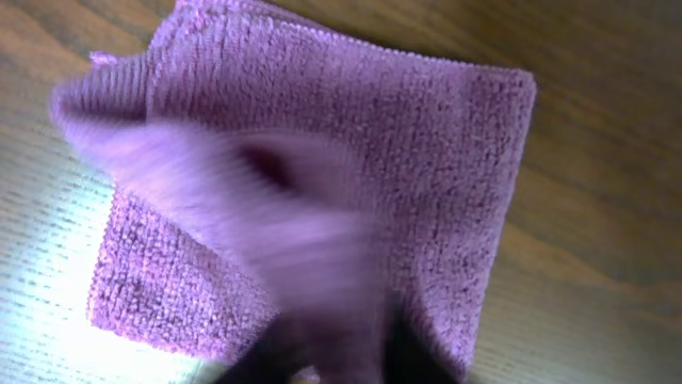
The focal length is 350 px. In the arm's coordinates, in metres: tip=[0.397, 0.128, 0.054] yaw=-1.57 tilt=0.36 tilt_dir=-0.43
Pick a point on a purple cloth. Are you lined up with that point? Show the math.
Purple cloth: pixel (247, 70)
Where the gripper would land: (316, 254)
Error right in the picture ≈ -0.028 m
Error up in the picture ≈ 0.077 m
Picture right, in the arm's axes = (cos(yaw), sin(yaw)) = (cos(-1.57), sin(-1.57)) = (0.001, -1.000)
Picture up, in the arm's axes = (-sin(yaw), cos(yaw)) = (1.000, 0.001)
Move = error right × picture right + error up × picture up = -0.028 × (0.001, -1.000) + 0.077 × (1.000, 0.001) = (0.077, 0.028) m
Goal = tip + move = (0.397, 0.128) + (0.077, 0.028) = (0.474, 0.156) m
Distance to move = √(0.077² + 0.028²) = 0.082 m
Lined up (within 0.02 m)? 0.082 ≥ 0.02, so no
